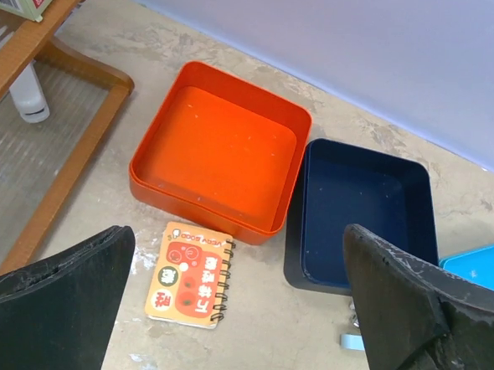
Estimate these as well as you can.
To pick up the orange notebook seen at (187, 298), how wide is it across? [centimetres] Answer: About 8.1 centimetres.
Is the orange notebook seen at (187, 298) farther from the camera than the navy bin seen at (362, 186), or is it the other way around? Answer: The navy bin is further.
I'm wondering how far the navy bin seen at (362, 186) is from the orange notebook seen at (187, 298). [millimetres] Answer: About 292 millimetres, straight-line.
